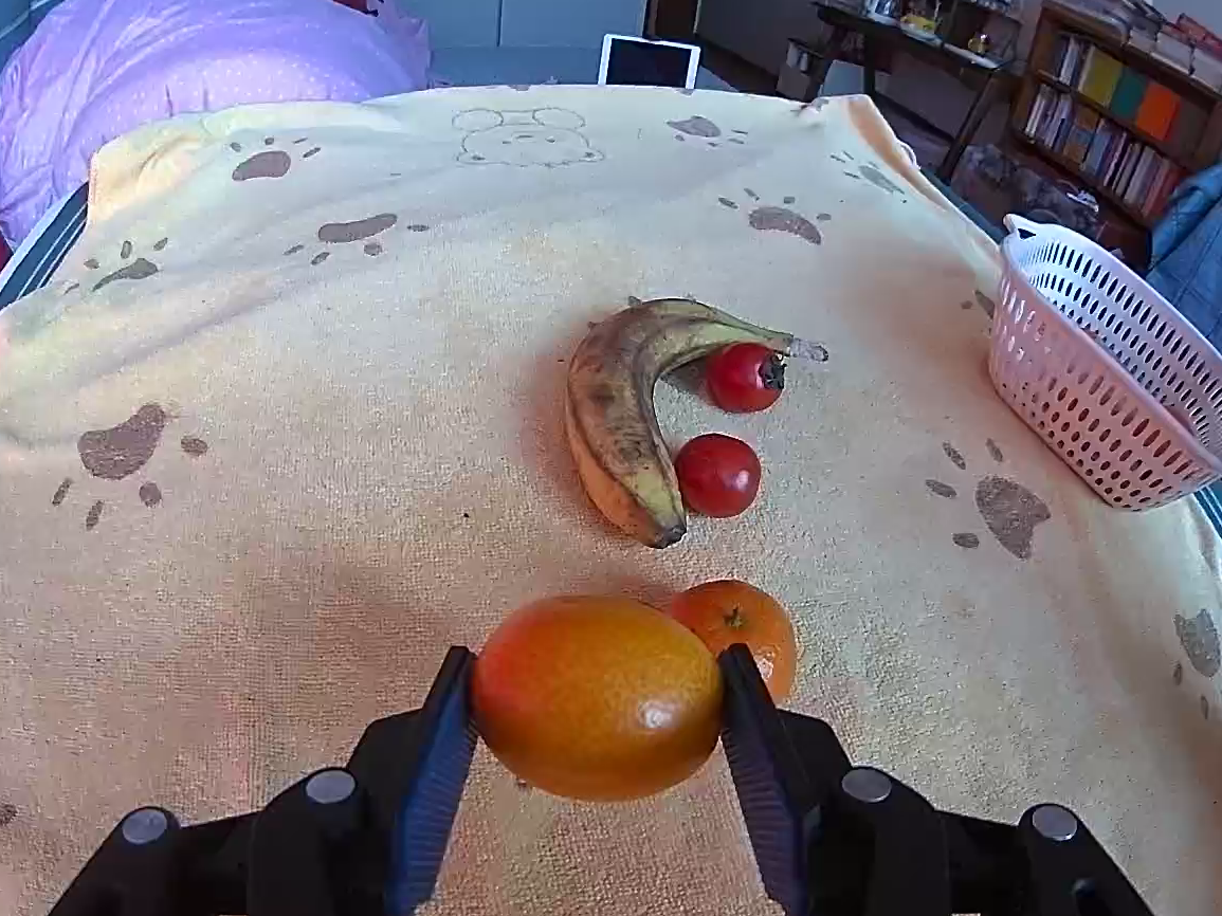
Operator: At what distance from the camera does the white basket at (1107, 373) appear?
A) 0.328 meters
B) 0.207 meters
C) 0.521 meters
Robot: B
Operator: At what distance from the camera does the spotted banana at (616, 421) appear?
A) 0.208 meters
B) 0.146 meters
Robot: A
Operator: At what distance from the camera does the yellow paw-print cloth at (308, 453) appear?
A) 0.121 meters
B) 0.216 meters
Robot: B
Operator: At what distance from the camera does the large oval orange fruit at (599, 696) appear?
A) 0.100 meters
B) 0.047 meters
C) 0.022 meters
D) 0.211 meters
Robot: A
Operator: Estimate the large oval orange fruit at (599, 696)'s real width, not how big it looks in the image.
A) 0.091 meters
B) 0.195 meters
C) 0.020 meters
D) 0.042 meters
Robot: D
